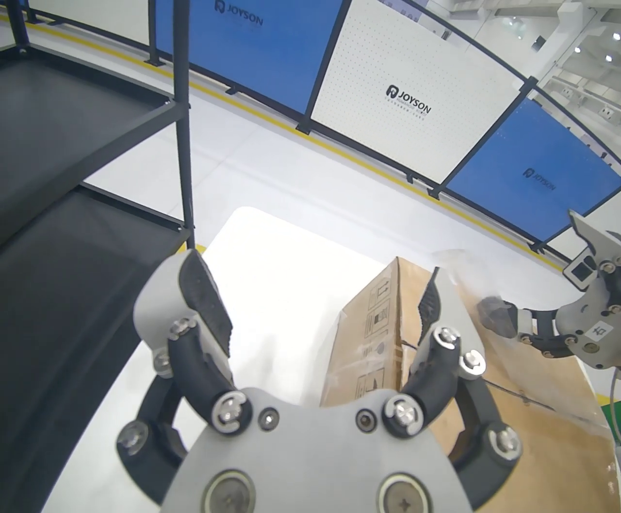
**Question:** How far does the box at pixel (377, 321) lie from the point of view of this shot?
A. 52 centimeters B. 106 centimeters C. 12 centimeters D. 25 centimeters
**Answer:** D

**Question:** I need to know: is the spot at pixel (157, 138) nearer the camera than the spot at pixel (504, 89) is?
A. Yes B. No
**Answer:** A

**Question:** Of the spot at pixel (130, 171) and the spot at pixel (250, 116), which sits deeper in the scene?
A. the spot at pixel (250, 116) B. the spot at pixel (130, 171)
**Answer:** A

**Question:** What's the camera's distance to the spot at pixel (310, 90)?
A. 117 centimeters B. 199 centimeters
**Answer:** B

**Question:** Can you tell if the spot at pixel (215, 180) is more than 220 centimeters away from the camera?
A. No B. Yes
**Answer:** A

**Question:** Work out how far the spot at pixel (452, 94) is from the camera's viewpoint.
A. 21 centimeters B. 88 centimeters C. 181 centimeters D. 43 centimeters
**Answer:** C

**Question:** Distance, the spot at pixel (215, 180) to the box at pixel (377, 321)?
A. 143 centimeters B. 66 centimeters
**Answer:** A

